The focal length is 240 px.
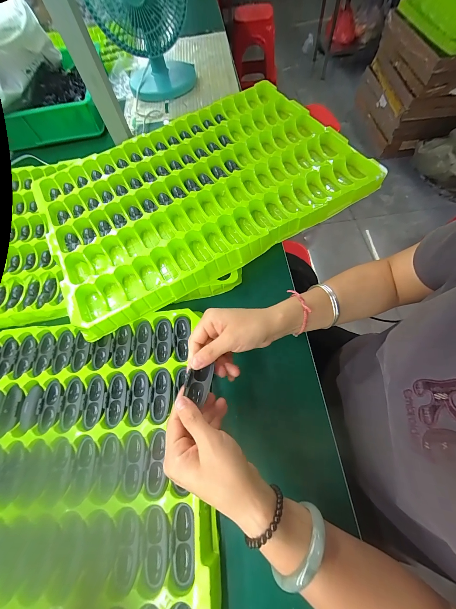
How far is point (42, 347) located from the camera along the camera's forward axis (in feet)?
1.210

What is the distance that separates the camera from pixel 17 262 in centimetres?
46.0

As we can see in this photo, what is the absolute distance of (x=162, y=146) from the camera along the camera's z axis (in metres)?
0.532

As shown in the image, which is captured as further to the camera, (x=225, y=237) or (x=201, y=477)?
(x=225, y=237)

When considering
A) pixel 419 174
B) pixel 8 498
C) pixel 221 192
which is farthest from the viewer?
pixel 419 174

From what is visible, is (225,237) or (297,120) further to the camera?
(297,120)

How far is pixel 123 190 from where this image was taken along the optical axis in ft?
1.589

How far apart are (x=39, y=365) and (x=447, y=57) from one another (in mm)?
1836

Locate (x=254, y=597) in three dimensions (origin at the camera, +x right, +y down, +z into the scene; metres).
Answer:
(0.027, 0.298, 0.241)

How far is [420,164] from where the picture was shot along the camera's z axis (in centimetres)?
132.3

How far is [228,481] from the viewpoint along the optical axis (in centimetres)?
19.7

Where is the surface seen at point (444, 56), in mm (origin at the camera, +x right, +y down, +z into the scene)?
(944, -1081, 1034)

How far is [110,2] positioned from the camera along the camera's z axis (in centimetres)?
56.2

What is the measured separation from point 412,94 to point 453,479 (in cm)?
168.7

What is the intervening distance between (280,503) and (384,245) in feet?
4.613

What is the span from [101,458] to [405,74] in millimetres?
1933

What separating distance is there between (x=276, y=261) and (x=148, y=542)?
40.6 centimetres

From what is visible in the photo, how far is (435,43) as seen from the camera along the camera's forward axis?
1054 millimetres

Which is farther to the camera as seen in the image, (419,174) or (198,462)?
(419,174)

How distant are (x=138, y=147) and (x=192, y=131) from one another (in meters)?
0.127

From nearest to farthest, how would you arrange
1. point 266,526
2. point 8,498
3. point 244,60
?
point 266,526
point 8,498
point 244,60

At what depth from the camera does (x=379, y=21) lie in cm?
167.5

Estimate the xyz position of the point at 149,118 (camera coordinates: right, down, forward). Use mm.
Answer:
(-215, -512, 651)
